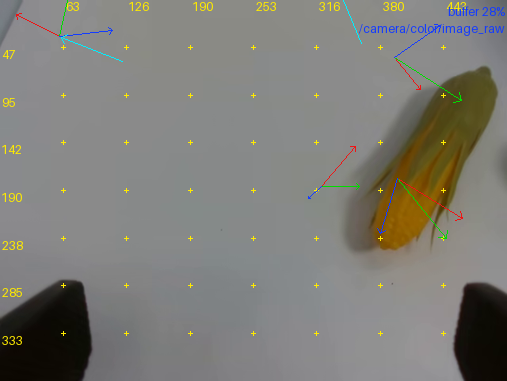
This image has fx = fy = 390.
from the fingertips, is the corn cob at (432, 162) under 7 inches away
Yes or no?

no

